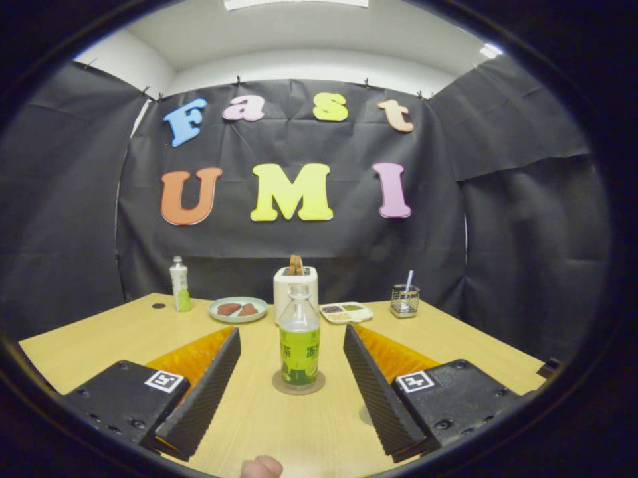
Question: distance the white-and-green bottle at (180, 284) and the small divided tray at (347, 312)
Answer: ~55.1 cm

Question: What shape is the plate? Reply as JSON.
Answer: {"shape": "round"}

Question: I want to know how far the round brown coaster at (280, 386) is from point (429, 128).
Answer: ~147.0 cm

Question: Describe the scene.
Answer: A gripper with two dark jaws reaches over a light wooden table holding bottles, a plate of brown pieces, a white container, a divided tray and a wire holder. Black sheeting covers the walls behind, with big colorful letters spelling "Fast UMI".

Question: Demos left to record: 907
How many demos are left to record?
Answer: 907 demos

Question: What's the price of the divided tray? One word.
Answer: Unknown

